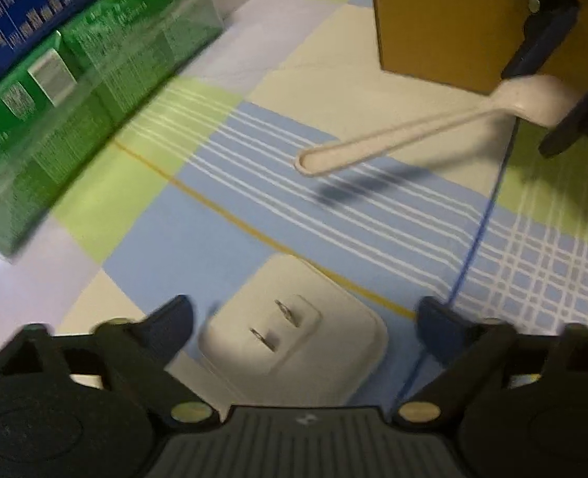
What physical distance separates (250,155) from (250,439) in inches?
7.44

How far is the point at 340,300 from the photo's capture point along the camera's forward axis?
0.470 feet

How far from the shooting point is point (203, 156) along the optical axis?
0.234 meters

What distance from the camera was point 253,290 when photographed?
0.497 feet

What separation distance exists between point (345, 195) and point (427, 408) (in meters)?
0.146

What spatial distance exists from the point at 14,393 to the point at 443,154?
0.211 m

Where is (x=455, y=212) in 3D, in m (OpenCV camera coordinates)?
(0.080, -0.012, 0.182)

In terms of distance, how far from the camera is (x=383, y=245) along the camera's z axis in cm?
18.2

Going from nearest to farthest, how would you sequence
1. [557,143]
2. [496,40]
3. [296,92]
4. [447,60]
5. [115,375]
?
[115,375], [557,143], [496,40], [447,60], [296,92]

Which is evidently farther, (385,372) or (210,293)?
(210,293)

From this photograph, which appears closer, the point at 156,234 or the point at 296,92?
the point at 156,234

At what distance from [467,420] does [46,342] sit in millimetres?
94

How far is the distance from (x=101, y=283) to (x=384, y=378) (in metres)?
0.158

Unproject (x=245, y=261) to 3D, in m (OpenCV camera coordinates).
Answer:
(-0.024, 0.011, 0.193)

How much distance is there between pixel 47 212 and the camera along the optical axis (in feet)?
0.789

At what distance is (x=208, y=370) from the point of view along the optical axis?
16.9 centimetres

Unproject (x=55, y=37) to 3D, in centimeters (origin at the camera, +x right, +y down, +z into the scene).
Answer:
(-15.3, -12.3, 18.9)

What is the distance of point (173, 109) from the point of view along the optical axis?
0.265 metres

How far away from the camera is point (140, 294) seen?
0.195m

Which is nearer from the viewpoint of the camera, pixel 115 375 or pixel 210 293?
pixel 115 375

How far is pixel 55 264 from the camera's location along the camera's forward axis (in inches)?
8.57

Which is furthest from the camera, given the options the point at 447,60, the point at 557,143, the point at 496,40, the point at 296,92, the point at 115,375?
the point at 296,92

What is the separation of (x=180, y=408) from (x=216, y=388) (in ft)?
0.352
